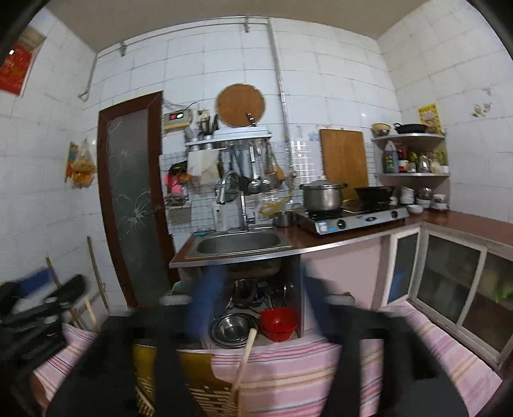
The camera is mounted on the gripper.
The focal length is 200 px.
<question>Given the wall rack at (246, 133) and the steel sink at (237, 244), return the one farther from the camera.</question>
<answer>the wall rack</answer>
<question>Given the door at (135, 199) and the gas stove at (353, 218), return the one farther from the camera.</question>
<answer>the door</answer>
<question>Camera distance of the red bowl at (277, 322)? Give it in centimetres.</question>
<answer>104.1 cm</answer>
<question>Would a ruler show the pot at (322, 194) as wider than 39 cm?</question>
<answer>no</answer>
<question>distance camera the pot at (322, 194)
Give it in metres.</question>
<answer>1.060 m</answer>
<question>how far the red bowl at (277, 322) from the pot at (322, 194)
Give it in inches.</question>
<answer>31.4 in</answer>
